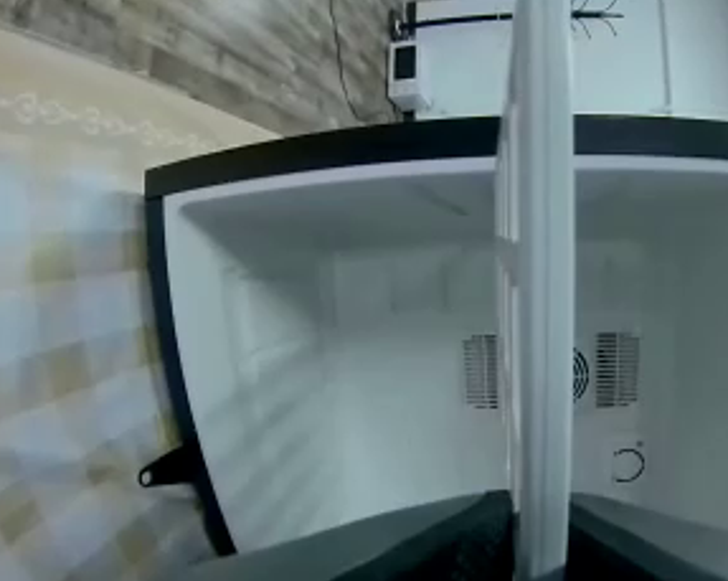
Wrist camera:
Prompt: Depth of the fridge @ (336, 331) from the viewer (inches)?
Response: The fridge @ (336, 331) sits about 16.6 in away.

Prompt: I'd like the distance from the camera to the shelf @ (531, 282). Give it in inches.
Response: The camera is 2.8 in from the shelf @ (531, 282).

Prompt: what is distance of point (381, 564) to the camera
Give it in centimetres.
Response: Point (381, 564) sits about 6.8 cm away.

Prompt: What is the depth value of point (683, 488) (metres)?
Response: Roughly 0.245 m from the viewpoint.

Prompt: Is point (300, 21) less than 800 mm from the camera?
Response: no

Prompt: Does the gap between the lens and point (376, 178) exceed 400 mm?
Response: no

